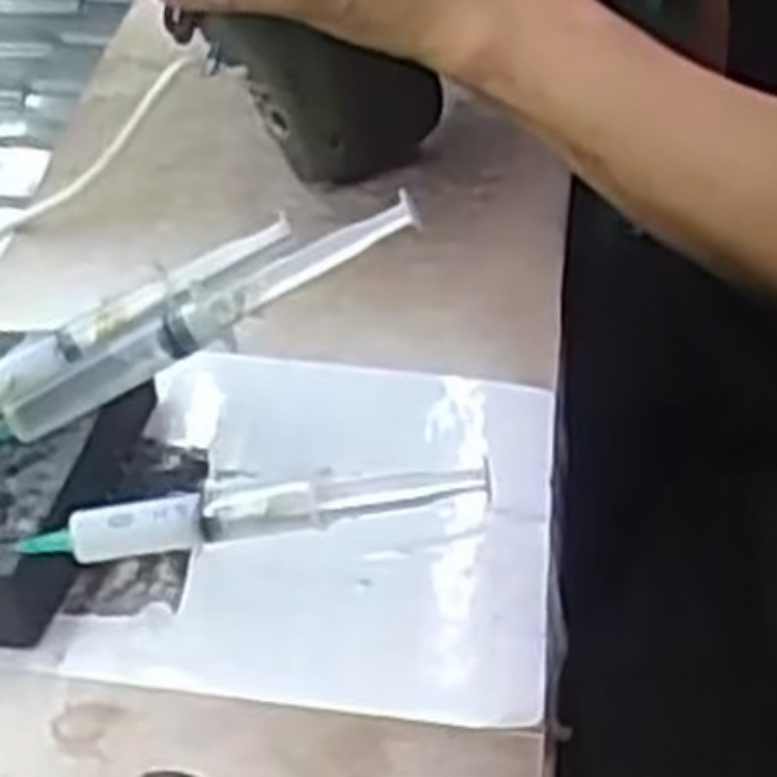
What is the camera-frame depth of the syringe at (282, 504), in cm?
46.8
